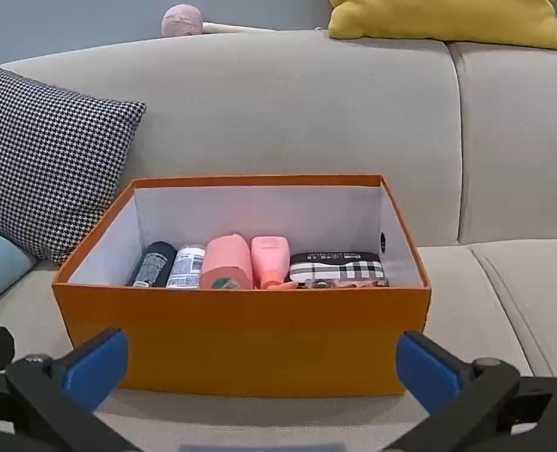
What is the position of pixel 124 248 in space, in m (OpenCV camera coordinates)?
(-0.171, 0.025, 0.475)

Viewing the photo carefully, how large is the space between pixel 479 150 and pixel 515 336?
0.28m

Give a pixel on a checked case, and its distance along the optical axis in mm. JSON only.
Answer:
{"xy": [338, 271], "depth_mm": 495}

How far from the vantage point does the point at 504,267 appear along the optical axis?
1.757ft

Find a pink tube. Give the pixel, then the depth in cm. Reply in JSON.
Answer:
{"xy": [270, 262], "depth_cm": 49.2}

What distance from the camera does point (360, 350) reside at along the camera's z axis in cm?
33.3

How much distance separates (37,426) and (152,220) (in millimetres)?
471

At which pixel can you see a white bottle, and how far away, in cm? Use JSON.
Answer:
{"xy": [188, 266], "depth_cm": 50.3}

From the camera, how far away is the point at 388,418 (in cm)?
34.4

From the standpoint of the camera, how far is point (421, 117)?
0.58 m

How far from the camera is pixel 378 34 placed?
23.25 inches

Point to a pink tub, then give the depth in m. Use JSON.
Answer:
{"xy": [227, 271], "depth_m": 0.456}

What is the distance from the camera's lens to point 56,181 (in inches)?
20.75

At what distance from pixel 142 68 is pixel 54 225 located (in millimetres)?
254

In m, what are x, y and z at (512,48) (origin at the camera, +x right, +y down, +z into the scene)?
(0.358, -0.269, 0.571)

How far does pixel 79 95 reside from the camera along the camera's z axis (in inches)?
21.74

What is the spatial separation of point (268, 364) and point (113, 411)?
0.492ft

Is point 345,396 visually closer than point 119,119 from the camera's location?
Yes

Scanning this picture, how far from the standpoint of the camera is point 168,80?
590 millimetres

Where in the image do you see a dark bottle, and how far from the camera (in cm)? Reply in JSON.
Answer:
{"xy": [155, 265], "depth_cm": 49.4}

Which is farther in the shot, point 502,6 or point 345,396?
point 502,6

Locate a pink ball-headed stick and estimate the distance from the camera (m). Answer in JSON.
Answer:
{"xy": [185, 21], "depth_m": 0.670}
